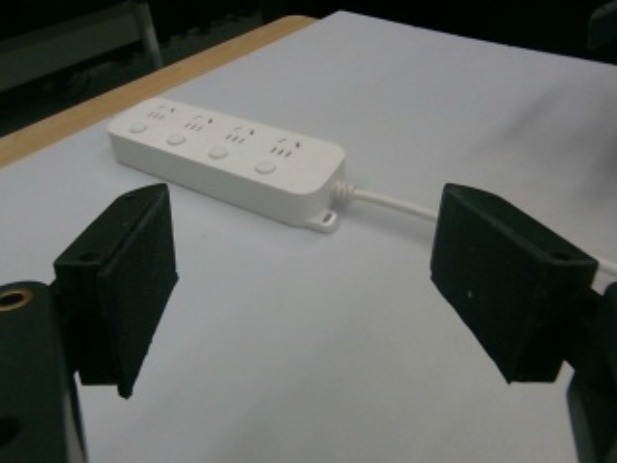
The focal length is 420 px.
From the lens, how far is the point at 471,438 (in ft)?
0.655

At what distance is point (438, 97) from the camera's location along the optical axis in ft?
1.432

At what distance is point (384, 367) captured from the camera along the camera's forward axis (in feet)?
0.739

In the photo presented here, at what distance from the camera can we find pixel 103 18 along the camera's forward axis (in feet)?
4.941

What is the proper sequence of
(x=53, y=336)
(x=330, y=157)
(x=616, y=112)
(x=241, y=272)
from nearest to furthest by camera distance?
1. (x=53, y=336)
2. (x=241, y=272)
3. (x=330, y=157)
4. (x=616, y=112)

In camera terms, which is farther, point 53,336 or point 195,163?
point 195,163

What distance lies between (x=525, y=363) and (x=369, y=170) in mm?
277

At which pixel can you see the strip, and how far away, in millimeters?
(228, 159), 312 millimeters

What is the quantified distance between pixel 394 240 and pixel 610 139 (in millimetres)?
232

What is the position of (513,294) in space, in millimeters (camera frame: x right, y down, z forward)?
(39, 12, 84)

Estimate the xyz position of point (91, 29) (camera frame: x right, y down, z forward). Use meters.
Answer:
(-0.806, -0.749, 1.486)

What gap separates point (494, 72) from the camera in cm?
47.6

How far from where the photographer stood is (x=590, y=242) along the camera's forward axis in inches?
11.40

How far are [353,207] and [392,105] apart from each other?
163 millimetres

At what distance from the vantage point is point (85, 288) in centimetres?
7.0

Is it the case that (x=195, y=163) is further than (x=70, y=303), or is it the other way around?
(x=195, y=163)

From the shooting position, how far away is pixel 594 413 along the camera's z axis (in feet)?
0.230

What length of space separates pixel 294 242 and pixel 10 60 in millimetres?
1586
